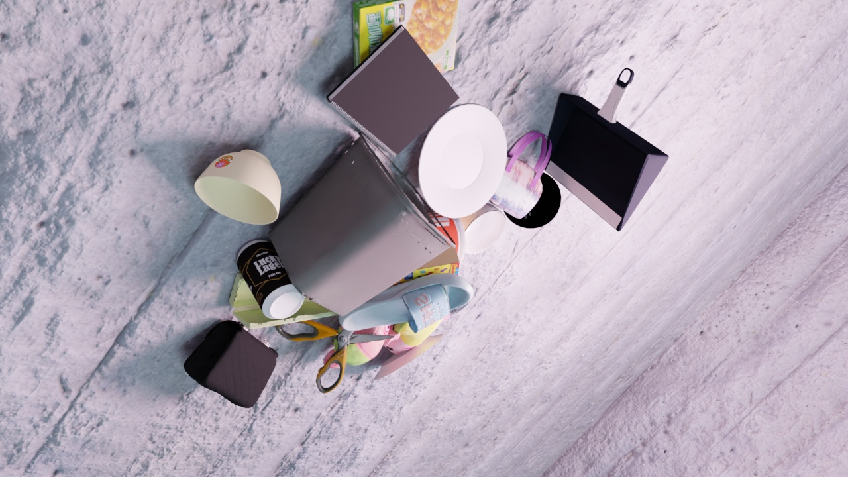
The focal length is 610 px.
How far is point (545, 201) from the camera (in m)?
1.27
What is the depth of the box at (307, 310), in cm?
107.2
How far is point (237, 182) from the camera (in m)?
0.82
